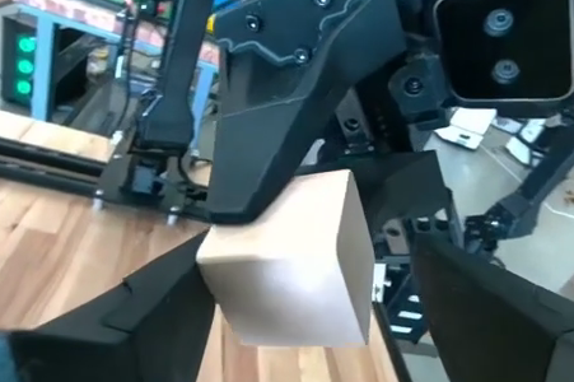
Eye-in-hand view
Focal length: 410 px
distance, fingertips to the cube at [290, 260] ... 1.0 in
